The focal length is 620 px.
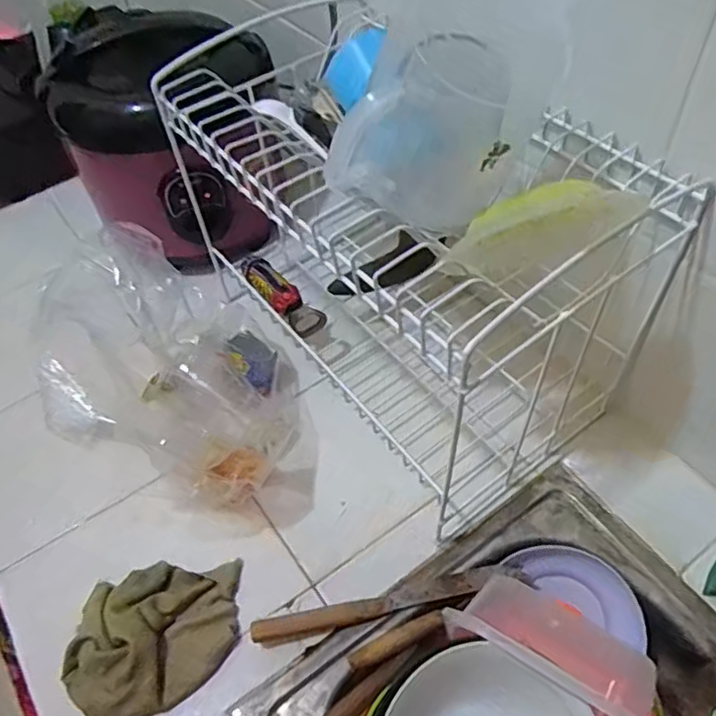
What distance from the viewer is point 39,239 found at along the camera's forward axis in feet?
3.685

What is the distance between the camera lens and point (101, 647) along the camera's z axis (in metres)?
0.527

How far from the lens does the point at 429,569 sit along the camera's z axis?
1.920 feet

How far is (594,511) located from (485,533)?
11.3cm

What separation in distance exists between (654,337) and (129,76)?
686 millimetres

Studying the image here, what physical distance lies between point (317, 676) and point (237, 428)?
262 mm

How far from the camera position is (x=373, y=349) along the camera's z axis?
2.384 feet

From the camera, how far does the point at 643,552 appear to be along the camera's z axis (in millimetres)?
579

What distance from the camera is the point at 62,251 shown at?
1.185 metres

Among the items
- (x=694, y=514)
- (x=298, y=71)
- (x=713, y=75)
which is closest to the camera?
(x=713, y=75)

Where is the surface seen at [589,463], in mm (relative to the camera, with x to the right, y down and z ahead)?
(251, 114, 651)

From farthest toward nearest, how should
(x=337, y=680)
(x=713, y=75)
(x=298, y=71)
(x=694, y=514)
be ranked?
(x=298, y=71)
(x=694, y=514)
(x=337, y=680)
(x=713, y=75)

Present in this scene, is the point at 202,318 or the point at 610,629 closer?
the point at 610,629

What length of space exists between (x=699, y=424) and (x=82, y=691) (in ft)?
2.006

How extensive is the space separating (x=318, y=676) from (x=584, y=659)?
24.2cm

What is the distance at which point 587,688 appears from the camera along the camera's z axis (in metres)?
0.468

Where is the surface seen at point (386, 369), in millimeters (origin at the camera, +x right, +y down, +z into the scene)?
(34, 14, 698)

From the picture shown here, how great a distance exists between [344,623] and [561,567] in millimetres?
218

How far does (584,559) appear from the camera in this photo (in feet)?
1.931

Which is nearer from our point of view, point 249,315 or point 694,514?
point 694,514

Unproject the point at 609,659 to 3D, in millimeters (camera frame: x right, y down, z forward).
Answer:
(229, 274, 536)

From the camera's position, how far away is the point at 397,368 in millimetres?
692

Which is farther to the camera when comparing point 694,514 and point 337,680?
point 694,514
